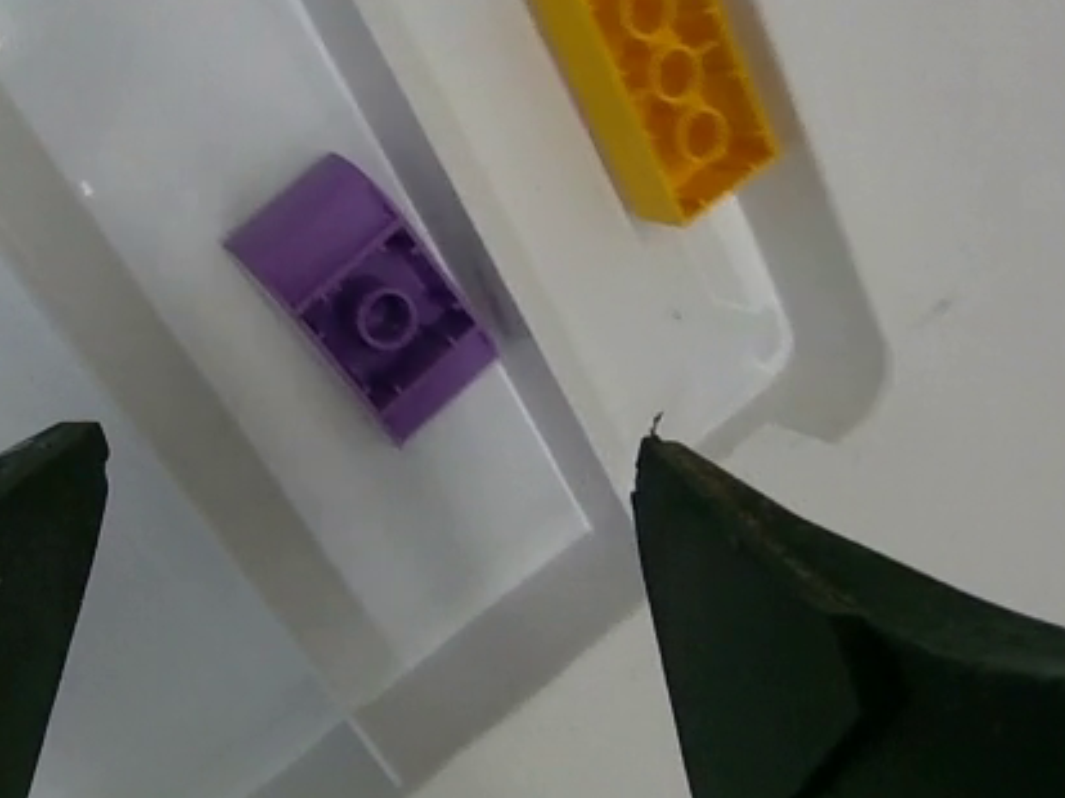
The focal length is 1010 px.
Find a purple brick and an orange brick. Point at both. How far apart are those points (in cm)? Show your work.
Purple brick: at (364, 317), depth ≈ 21.3 cm
Orange brick: at (659, 65), depth ≈ 23.5 cm
Difference across the image ≈ 9.0 cm
Depth difference = 23.5 - 21.3 = 2.2 cm
Straight-line distance = √(difference across the image² + depth difference²) = √(9.0² + 2.2²) = 9.3 cm
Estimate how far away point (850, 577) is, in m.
0.09
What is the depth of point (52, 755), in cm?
23.0
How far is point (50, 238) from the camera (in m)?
0.21
